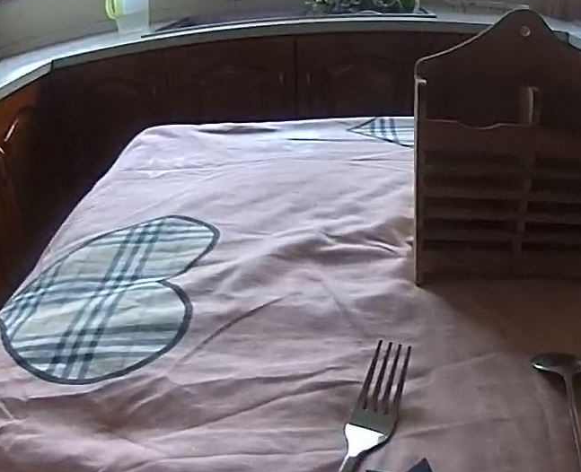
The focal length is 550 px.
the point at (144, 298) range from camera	14.8 in
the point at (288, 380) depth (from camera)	11.5 in
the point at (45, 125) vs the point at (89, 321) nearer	The point at (89, 321)
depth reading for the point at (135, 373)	12.2 in
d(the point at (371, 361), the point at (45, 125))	56.1 in
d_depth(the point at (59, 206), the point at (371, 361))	48.6 in
